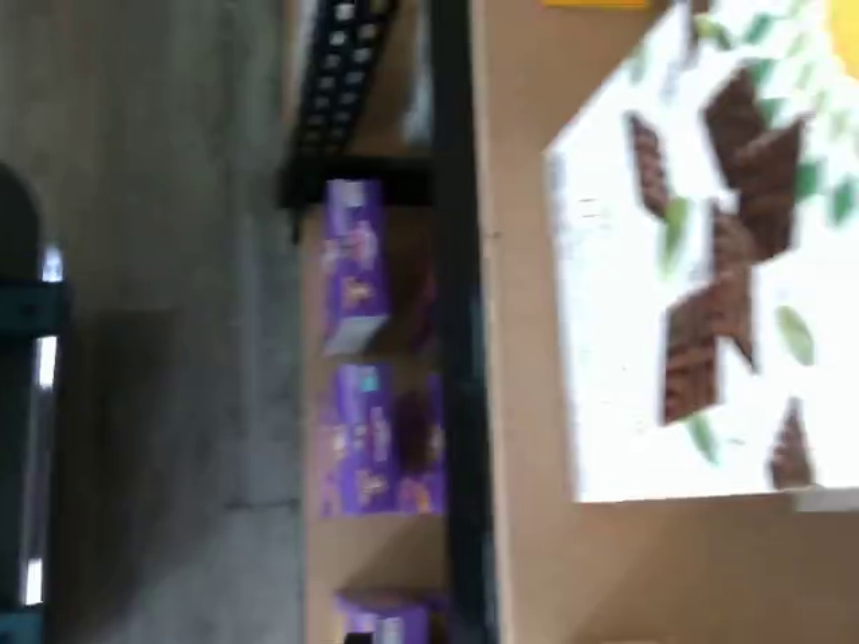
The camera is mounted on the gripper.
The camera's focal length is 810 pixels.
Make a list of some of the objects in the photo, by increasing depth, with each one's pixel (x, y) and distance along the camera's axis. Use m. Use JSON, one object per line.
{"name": "white printed box", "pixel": [705, 199], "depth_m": 0.218}
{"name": "black perforated metal bracket", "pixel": [349, 38], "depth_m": 0.685}
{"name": "purple box", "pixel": [392, 617], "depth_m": 0.703}
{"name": "purple box", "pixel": [368, 470], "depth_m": 0.726}
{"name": "purple box", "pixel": [357, 295], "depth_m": 0.759}
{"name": "purple box", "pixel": [422, 486], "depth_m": 0.830}

